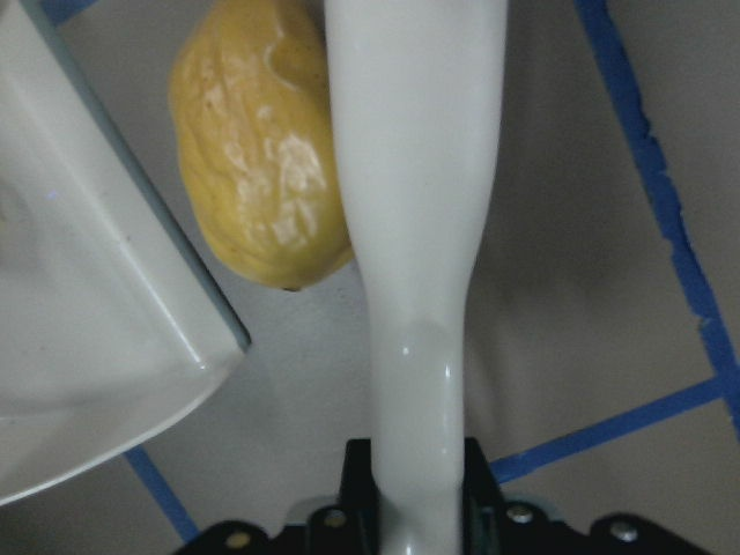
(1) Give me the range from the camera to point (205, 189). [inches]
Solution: 5.9 in
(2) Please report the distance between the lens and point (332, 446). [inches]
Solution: 8.8 in
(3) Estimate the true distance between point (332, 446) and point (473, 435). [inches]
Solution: 2.3 in
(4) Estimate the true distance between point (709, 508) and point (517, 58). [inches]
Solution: 7.9 in
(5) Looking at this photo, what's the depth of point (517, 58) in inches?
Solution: 7.1 in
